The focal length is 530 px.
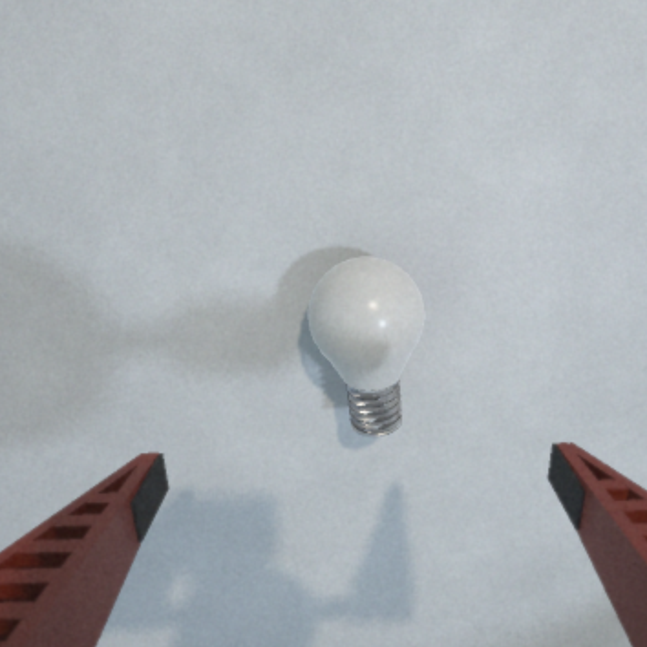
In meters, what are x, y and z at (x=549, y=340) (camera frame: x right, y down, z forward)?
(0.119, 0.009, 0.268)

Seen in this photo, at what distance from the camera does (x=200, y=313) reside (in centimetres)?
26.4

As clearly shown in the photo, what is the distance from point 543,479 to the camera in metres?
0.302

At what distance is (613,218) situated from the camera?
9.55 inches

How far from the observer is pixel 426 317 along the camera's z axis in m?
0.263

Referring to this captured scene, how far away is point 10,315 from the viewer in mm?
265

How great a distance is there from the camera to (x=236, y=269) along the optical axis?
0.255 meters

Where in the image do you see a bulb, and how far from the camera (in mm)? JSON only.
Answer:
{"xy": [368, 337], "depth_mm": 211}

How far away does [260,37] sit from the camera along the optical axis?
0.711ft

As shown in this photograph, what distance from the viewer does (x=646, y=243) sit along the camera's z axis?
0.247 m
